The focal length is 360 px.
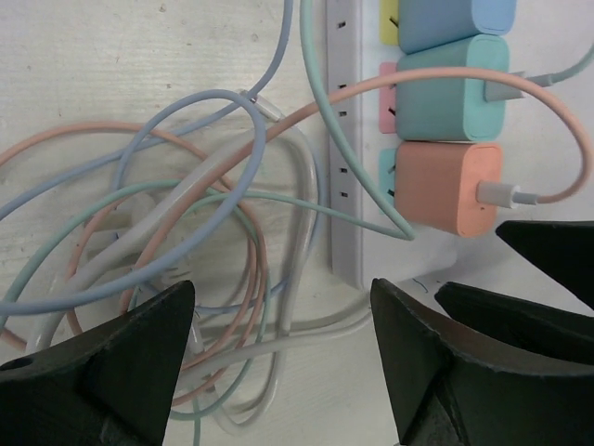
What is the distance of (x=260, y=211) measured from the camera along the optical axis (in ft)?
0.627

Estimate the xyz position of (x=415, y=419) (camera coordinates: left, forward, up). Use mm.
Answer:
(-30, 97, -52)

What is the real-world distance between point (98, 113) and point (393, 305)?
13.7 centimetres

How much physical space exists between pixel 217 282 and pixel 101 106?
0.096 metres

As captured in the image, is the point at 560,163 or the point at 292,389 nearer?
the point at 292,389

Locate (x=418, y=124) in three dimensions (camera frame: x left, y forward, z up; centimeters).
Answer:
(-5.4, 16.9, 4.8)

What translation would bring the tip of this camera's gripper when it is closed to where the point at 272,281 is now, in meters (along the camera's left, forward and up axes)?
(0.009, 0.055, -0.006)

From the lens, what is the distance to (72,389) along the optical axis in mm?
67

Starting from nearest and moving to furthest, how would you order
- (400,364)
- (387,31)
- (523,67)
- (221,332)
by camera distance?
(400,364) → (387,31) → (221,332) → (523,67)

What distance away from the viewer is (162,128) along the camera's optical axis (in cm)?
16.0

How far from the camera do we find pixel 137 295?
161 millimetres

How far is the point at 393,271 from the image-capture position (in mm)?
205

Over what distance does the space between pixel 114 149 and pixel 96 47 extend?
0.040 m

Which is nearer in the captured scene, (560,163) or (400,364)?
(400,364)

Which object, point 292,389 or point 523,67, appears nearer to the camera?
point 292,389

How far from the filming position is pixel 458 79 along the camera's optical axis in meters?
0.149

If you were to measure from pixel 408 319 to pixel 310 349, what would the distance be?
0.137 meters

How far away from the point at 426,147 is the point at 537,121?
18.5 centimetres

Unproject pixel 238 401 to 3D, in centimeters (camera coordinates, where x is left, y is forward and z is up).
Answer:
(3.7, 20.8, -10.2)

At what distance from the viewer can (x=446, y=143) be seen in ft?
0.546

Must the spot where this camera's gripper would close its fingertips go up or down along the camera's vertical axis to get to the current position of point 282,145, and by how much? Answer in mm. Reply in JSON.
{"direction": "up", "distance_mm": 66}

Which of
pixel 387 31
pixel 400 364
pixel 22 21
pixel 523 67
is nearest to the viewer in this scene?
pixel 400 364

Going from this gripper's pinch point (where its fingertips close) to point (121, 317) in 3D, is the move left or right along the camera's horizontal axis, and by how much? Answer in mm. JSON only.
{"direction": "left", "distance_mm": 45}

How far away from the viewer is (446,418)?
0.253 ft

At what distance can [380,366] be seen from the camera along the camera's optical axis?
25.9 centimetres

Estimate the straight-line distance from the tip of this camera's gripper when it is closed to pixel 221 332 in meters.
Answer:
0.067

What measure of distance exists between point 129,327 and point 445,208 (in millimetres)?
134
